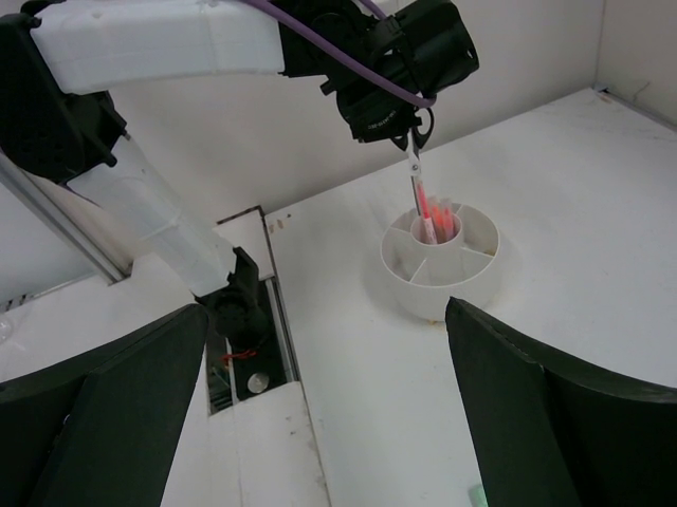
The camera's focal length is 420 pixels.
Prompt: How much farther off is the round white tub @ (397, 259) than point (525, 342) (millimeters)? Tell me briefly.
Response: It's 451 mm farther away.

Prompt: How much farther off is point (72, 274) than the scissors @ (415, 174) (millimeters)? Tell me briefly.
Response: It's 351 mm farther away.

Prompt: How much farther off is point (458, 115) than the pink pens @ (436, 221) (millimeters)? Tell me briefly.
Response: It's 299 mm farther away.

